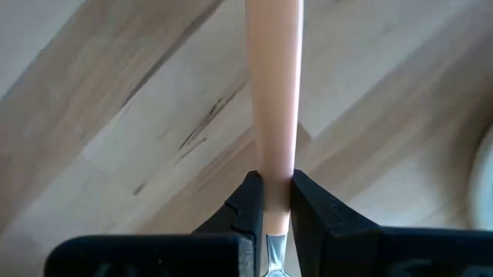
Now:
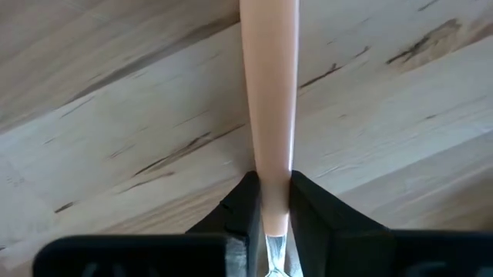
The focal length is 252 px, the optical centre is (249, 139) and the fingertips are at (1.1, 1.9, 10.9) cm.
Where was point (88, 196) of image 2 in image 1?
[152, 175]
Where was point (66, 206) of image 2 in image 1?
[141, 187]
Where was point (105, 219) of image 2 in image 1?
[168, 191]
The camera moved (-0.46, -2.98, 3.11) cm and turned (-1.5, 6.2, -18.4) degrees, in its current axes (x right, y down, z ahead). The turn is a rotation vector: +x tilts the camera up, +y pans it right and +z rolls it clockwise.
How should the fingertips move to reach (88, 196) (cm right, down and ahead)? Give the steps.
In image 1: (152, 175)
Lens distortion: small
Without the rotation = (152, 175) rotated by (1.5, -6.2, 18.4) degrees = (114, 132)
Disparity in y = 132 - 196 = -64 px
Pixels from centre = 132 - 139 = -7 px
Depth = (focal length * move down - pixels from centre * move ahead) / disparity = (252 * (-2.98) - (-7) * 3.11) / (-64) = (-750.96 - (-21.77)) / (-64) = -729.19 / (-64) = 11.4 cm
Right of the camera = (x - centre x) * depth / focal length = (88 - 249) * 11.4 / 252 = -7.3 cm
Down from the camera = (y - centre y) * depth / focal length = (196 - 139) * 11.4 / 252 = 2.6 cm
Offset = (right, down, depth) - fingertips = (-7.3, 2.6, 11.4) - (1.1, 1.9, 10.9) = (-8.4, 0.7, 0.5) cm
Between the fingers? no
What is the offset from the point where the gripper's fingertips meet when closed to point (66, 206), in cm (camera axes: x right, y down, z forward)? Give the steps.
In image 1: (141, 187)
Lens distortion: small
Without the rotation = (141, 187) rotated by (1.5, -6.2, 18.4) degrees = (98, 140)
Disparity in y = 140 - 206 = -66 px
Pixels from centre = 140 - 139 = 1 px
Depth = (focal length * move down - pixels from centre * move ahead) / disparity = (252 * (-2.98) - 1 * 3.11) / (-66) = (-750.96 - 3.11) / (-66) = -754.07 / (-66) = 11.4 cm
Right of the camera = (x - centre x) * depth / focal length = (66 - 249) * 11.4 / 252 = -8.3 cm
Down from the camera = (y - centre y) * depth / focal length = (206 - 139) * 11.4 / 252 = 3.0 cm
Offset = (right, down, depth) - fingertips = (-8.3, 3.0, 11.4) - (1.1, 1.9, 10.9) = (-9.4, 1.1, 0.5) cm
Between the fingers? no
